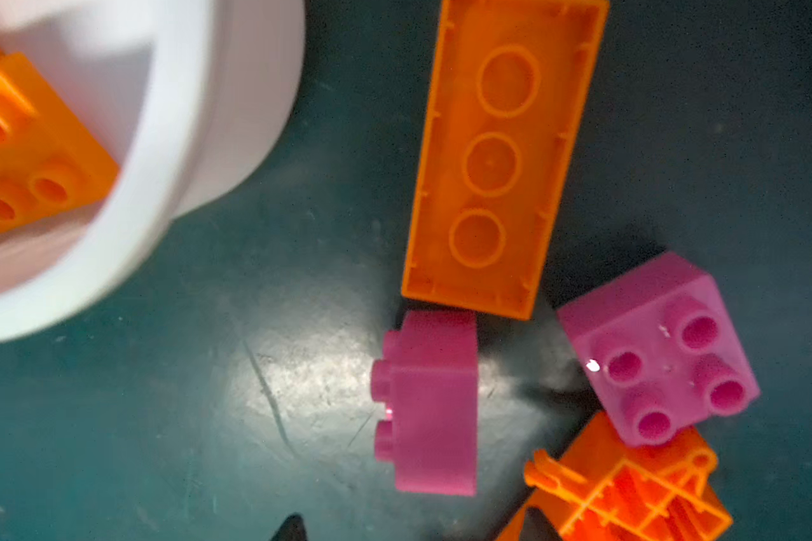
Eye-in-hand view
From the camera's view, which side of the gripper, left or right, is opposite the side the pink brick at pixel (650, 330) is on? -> left
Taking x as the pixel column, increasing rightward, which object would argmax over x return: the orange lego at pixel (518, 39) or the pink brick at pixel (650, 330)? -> the pink brick
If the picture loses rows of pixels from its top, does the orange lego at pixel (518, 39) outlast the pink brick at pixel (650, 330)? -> no
